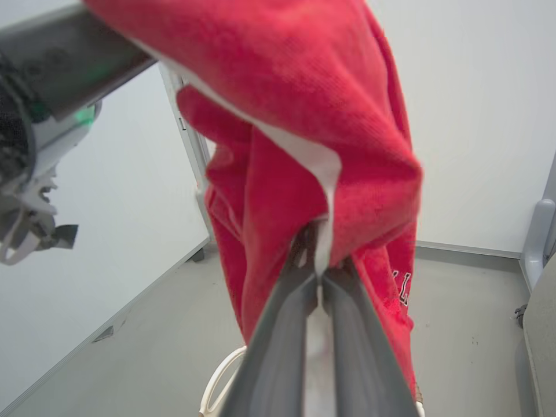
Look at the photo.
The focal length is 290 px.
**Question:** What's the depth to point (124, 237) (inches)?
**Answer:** about 28.2 inches

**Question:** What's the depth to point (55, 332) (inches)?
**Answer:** about 24.2 inches

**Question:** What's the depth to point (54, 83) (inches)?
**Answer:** about 3.2 inches

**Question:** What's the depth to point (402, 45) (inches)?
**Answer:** about 22.3 inches

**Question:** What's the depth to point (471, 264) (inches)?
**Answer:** about 28.6 inches

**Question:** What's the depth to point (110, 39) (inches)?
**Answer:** about 3.3 inches

